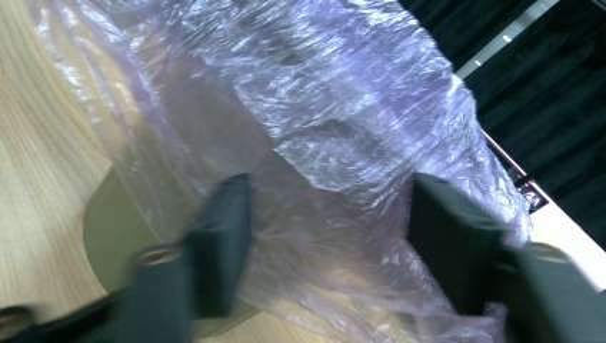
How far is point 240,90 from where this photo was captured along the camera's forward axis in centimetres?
10.1

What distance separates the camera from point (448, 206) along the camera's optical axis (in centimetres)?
7.6

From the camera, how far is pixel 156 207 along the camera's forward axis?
0.155m

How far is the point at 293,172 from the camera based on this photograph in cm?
9.7

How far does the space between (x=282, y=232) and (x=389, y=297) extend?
4.3 cm

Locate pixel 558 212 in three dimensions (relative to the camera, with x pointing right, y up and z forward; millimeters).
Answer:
(1357, -216, 1636)

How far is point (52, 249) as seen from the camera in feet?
0.618

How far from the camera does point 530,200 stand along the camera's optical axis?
66.23 inches

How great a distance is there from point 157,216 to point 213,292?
0.103 m

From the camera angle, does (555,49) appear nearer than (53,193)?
No

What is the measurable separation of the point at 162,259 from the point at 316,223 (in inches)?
1.96

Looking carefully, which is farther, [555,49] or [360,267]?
[555,49]

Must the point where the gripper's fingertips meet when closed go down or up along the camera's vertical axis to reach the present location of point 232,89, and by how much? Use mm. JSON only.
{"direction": "up", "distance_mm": 33}

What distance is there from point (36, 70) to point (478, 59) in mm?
2283

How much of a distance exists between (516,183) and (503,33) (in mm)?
959

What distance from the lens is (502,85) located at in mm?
1935

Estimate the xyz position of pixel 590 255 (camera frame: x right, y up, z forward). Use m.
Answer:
(1.475, -0.428, 1.580)

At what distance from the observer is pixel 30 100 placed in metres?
0.251

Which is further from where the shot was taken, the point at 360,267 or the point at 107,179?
the point at 107,179

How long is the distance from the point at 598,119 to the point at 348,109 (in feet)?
7.671

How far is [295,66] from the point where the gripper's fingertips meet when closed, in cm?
4.6

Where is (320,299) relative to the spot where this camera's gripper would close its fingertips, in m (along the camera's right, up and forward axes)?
(-0.002, -0.041, 0.004)

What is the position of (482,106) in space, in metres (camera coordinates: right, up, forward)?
(1.153, 0.417, 1.979)

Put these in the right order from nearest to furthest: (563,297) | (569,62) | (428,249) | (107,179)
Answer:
(563,297)
(428,249)
(107,179)
(569,62)

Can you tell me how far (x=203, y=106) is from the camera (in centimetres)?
11.0

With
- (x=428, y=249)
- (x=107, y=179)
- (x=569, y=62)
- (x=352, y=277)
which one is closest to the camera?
(x=428, y=249)

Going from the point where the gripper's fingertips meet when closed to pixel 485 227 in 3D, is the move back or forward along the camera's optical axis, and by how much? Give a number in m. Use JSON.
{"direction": "back", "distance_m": 0.048}
